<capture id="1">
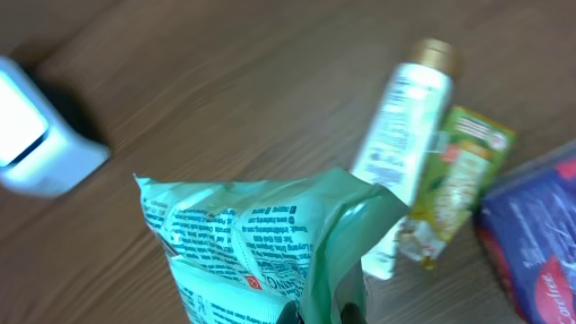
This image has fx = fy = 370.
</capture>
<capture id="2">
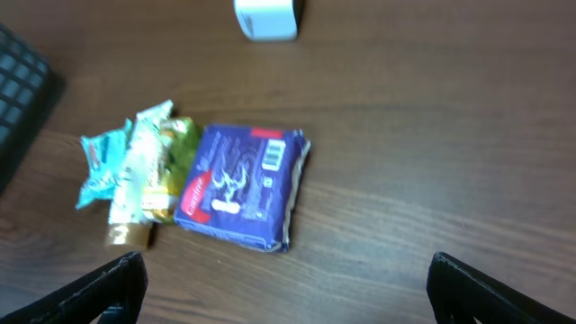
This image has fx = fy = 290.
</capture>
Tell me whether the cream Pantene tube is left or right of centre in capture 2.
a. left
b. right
a
